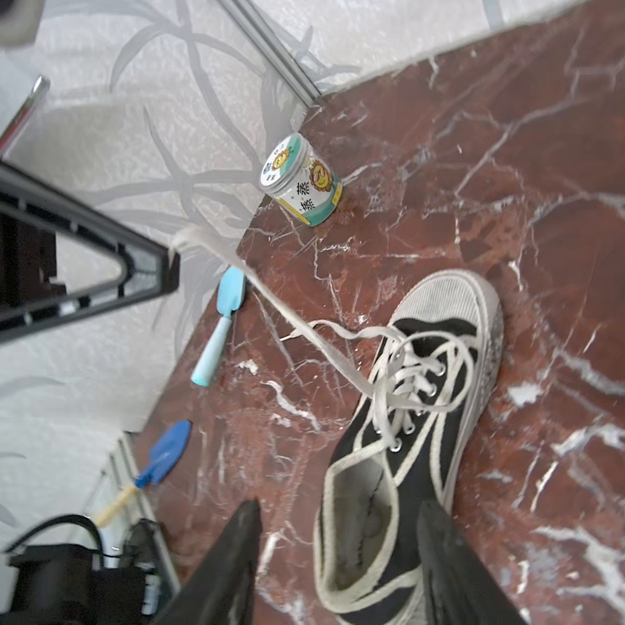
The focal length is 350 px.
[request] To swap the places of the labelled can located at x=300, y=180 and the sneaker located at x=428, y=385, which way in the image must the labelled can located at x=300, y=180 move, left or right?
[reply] right
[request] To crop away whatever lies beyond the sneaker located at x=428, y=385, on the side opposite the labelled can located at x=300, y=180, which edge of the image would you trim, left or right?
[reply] right
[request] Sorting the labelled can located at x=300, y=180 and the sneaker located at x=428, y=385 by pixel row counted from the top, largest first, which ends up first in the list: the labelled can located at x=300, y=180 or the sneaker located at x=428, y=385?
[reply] the sneaker
